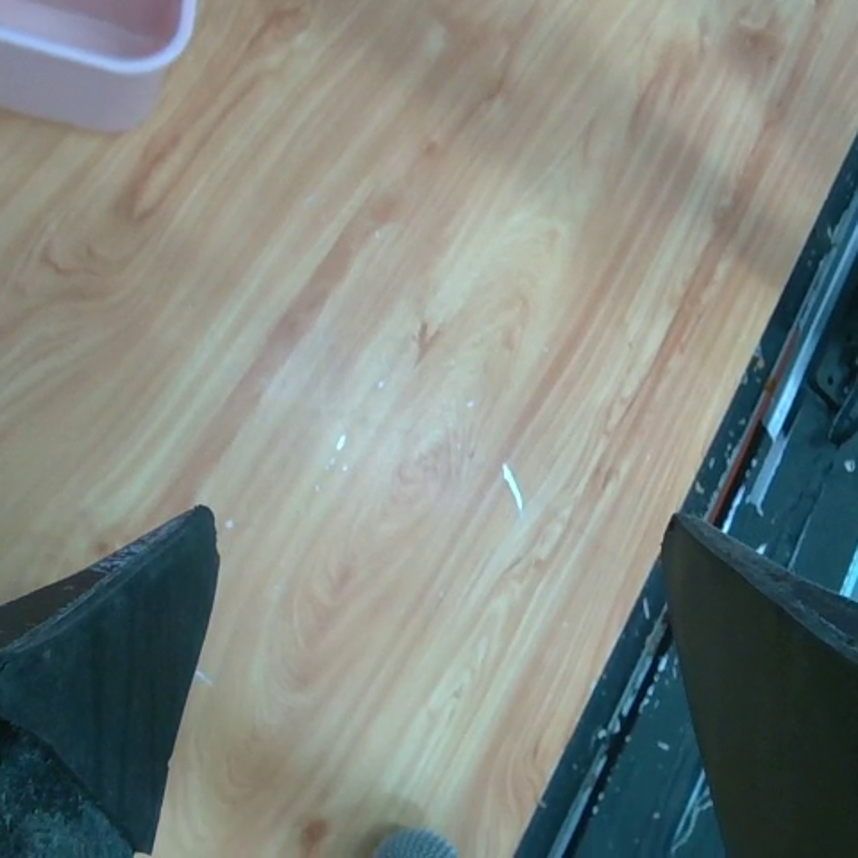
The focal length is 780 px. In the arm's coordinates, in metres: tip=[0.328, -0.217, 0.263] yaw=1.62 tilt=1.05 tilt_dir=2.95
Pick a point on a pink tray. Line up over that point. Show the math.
Pink tray: at (61, 61)
Spot straight below the gripper: (242, 521)
Offset right in the picture ≈ -0.087 m
Offset up in the picture ≈ 0.173 m
Picture right, in the arm's axes = (cos(yaw), sin(yaw)) = (cos(1.62), sin(1.62)) = (-0.049, 0.999)
Picture up, in the arm's axes = (-sin(yaw), cos(yaw)) = (-0.999, -0.049)
Move = offset right × picture right + offset up × picture up = -0.087 × (-0.049, 0.999) + 0.173 × (-0.999, -0.049) = (-0.169, -0.095) m
Target = tip + move = (0.328, -0.217) + (-0.169, -0.095) = (0.159, -0.312) m
Distance to move = √((-0.169)² + (-0.095)²) = 0.194 m
Already lined up (within 0.02 m)? 0.194 ≥ 0.02, so no
